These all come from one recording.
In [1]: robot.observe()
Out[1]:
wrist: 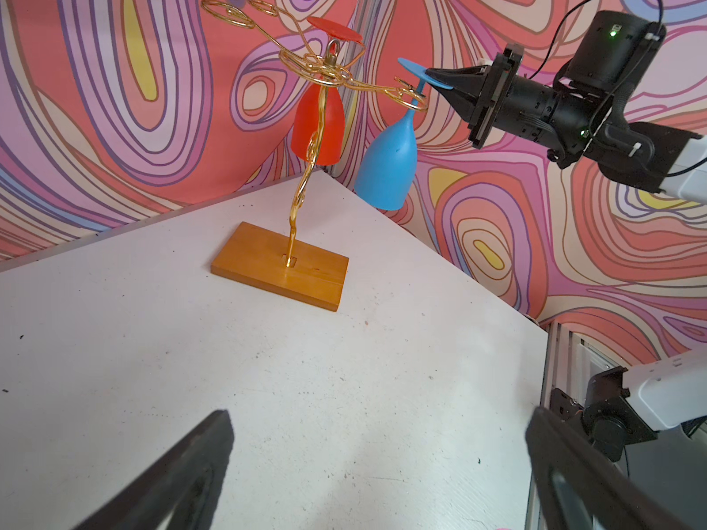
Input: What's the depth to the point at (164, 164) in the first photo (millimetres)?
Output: 541
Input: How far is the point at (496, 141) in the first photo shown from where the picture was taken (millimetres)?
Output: 613
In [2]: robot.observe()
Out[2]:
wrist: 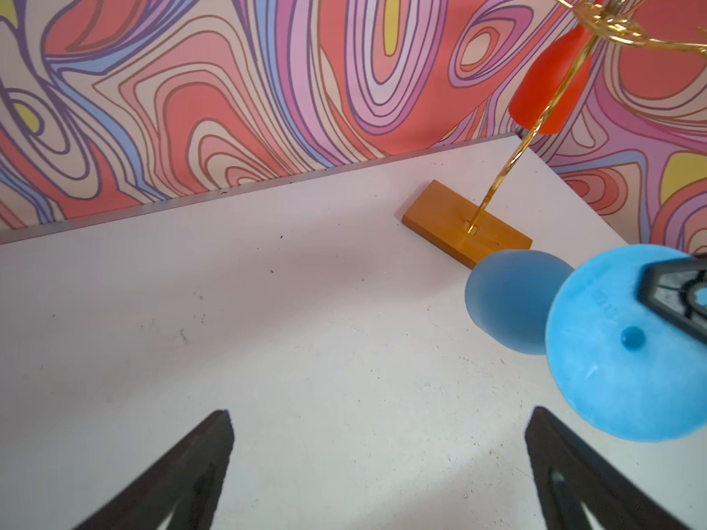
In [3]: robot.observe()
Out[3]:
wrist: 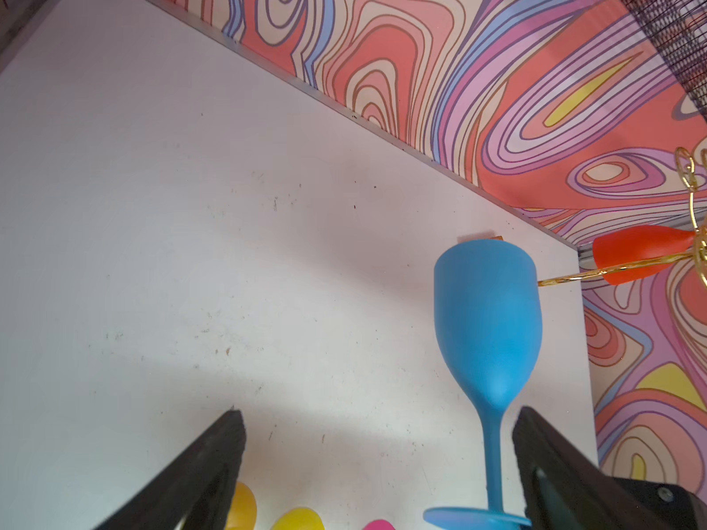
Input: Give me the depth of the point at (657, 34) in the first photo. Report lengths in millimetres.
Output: 258
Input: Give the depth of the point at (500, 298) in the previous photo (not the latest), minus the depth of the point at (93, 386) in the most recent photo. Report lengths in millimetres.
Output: -111
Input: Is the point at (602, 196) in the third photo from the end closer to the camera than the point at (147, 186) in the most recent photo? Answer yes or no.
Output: No.
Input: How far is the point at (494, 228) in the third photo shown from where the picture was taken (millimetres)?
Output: 658
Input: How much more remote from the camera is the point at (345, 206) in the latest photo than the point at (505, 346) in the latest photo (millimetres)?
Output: 315
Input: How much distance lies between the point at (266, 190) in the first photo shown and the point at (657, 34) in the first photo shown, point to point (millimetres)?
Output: 663
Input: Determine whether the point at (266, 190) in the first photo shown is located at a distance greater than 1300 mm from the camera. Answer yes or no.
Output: No.
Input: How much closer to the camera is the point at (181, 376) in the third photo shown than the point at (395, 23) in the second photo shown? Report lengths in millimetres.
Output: 102
